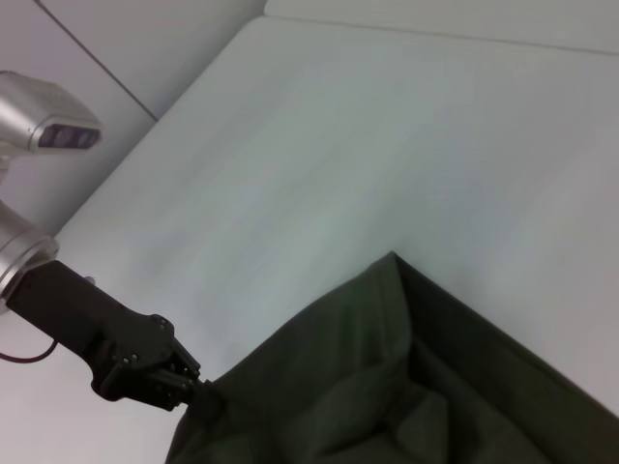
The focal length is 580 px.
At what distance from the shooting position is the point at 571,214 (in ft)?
1.28

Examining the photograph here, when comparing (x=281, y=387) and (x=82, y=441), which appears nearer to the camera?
(x=281, y=387)

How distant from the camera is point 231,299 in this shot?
0.52 metres

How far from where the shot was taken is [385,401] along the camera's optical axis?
369 millimetres

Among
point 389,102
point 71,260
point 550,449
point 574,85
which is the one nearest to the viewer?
point 550,449

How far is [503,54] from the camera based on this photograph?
517 mm

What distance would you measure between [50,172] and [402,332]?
1.913 ft

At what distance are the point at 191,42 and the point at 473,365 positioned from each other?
651 millimetres

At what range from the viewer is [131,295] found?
23.99 inches

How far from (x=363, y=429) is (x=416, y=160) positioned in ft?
0.77

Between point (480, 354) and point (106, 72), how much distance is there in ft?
2.07

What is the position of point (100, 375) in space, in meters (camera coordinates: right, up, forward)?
(-0.143, -0.094, 0.394)

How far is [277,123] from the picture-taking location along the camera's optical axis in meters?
0.65

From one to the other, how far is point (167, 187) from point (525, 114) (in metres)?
0.42

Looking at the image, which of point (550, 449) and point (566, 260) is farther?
point (566, 260)

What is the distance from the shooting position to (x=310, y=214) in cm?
53.1

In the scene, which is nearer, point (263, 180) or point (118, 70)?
point (263, 180)

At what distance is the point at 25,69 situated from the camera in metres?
0.72

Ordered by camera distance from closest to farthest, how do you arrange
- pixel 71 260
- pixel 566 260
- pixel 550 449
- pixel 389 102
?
1. pixel 550 449
2. pixel 566 260
3. pixel 389 102
4. pixel 71 260

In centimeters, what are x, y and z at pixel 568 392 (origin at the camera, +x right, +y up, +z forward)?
(13.6, -8.5, 31.8)

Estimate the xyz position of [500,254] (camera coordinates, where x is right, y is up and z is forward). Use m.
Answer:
(0.127, -0.014, 0.401)

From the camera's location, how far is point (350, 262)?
0.47 m

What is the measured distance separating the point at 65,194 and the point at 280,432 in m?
0.54
